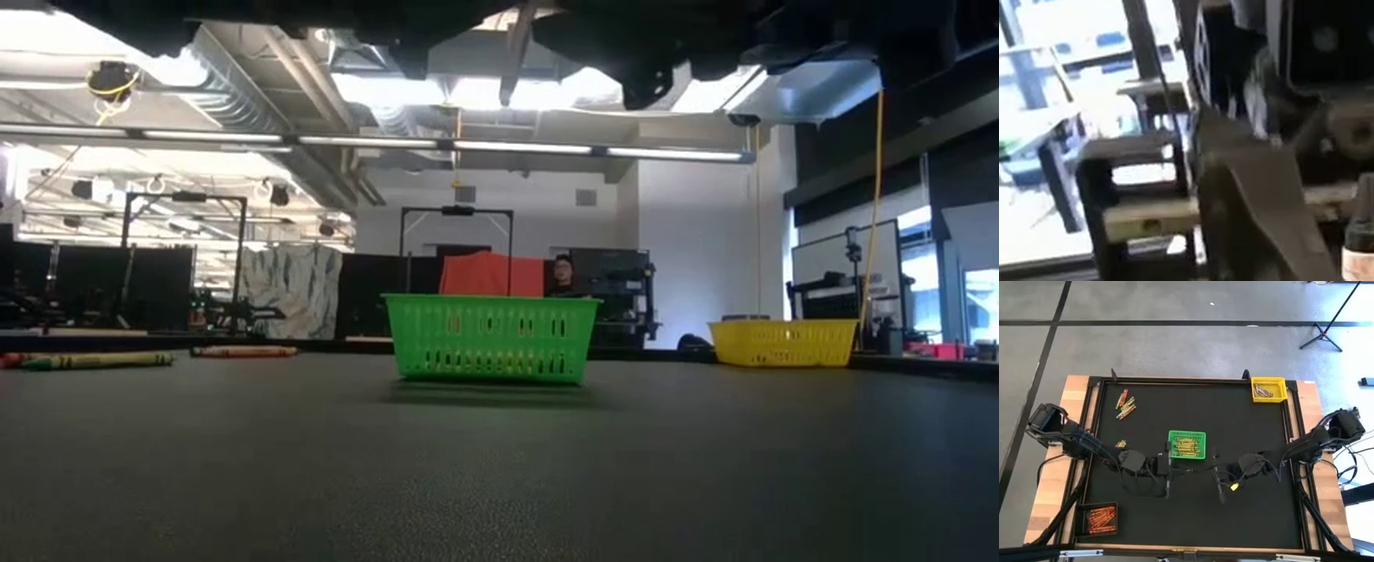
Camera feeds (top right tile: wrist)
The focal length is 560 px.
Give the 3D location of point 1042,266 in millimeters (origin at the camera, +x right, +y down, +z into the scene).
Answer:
(-165, 149, 675)

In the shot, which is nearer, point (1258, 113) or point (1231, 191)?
point (1231, 191)

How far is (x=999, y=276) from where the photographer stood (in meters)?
0.68

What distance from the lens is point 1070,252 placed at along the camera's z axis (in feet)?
2.25

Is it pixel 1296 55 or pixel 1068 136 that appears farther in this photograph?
pixel 1068 136

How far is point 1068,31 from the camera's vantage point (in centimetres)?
328.2

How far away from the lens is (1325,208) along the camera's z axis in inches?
6.80

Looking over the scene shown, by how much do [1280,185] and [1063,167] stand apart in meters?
2.22

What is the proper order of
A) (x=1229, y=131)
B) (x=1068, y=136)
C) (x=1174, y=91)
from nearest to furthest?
1. (x=1229, y=131)
2. (x=1174, y=91)
3. (x=1068, y=136)

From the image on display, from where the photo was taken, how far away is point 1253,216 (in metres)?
0.15

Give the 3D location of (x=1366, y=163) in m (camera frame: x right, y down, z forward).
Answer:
(0.059, 0.007, 0.178)

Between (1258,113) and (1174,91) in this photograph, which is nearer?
(1258,113)

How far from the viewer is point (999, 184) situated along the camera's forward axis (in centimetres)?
343.4

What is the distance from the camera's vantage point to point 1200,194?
175 mm

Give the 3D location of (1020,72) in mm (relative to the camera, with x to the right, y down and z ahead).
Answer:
(-879, -355, 3277)

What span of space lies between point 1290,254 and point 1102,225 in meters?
0.07

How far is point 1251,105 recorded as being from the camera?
0.23 metres

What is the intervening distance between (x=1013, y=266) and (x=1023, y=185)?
8.813 feet

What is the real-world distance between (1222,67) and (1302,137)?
0.320ft

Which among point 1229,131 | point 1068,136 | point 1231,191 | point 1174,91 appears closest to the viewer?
point 1231,191

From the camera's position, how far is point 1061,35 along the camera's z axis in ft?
10.80

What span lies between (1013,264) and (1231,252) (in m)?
0.57

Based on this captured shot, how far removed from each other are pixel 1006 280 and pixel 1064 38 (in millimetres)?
2756
